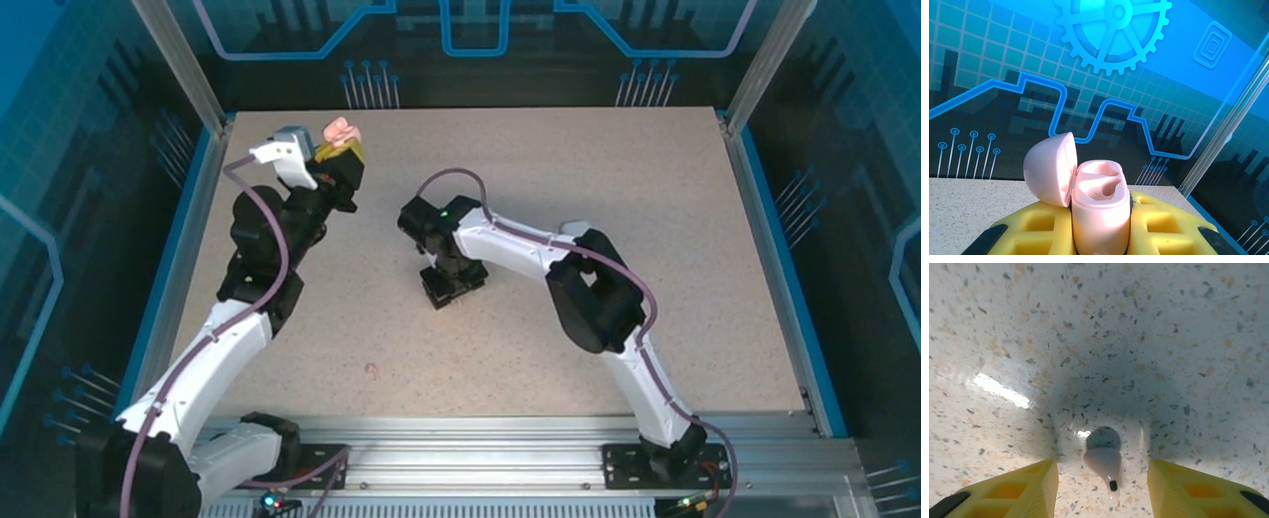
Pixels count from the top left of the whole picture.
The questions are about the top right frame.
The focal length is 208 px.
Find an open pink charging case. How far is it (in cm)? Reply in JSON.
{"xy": [1100, 204], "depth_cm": 6.2}
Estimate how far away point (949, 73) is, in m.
0.399
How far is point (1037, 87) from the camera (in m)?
0.478
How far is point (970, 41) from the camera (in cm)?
38.9
